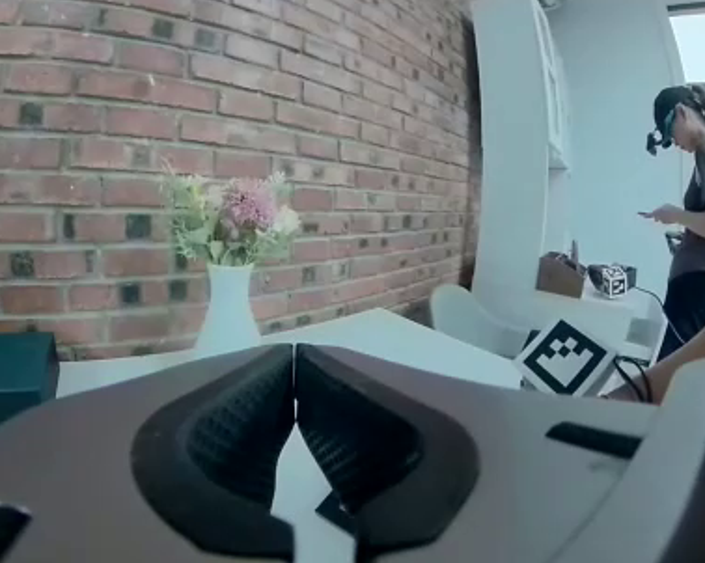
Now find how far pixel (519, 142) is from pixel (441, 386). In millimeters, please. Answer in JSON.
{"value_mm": 1171}
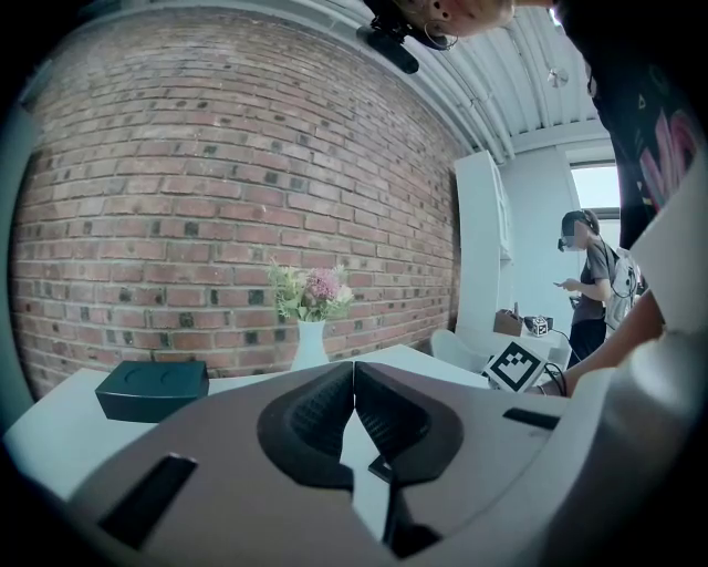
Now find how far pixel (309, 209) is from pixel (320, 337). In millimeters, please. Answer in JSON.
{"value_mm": 399}
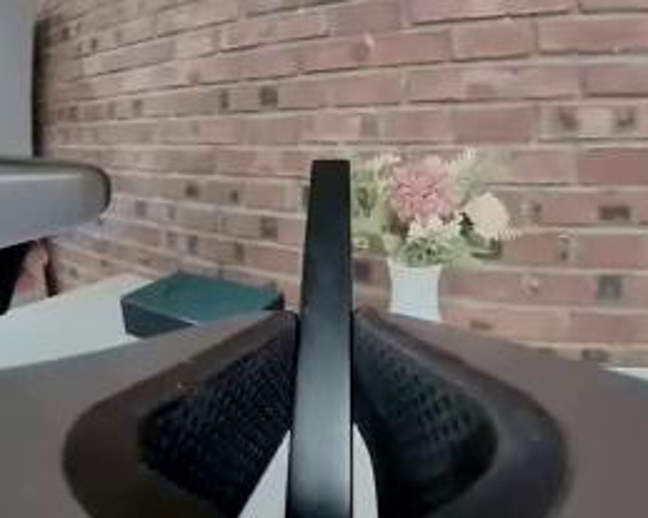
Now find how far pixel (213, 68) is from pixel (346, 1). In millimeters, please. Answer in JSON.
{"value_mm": 302}
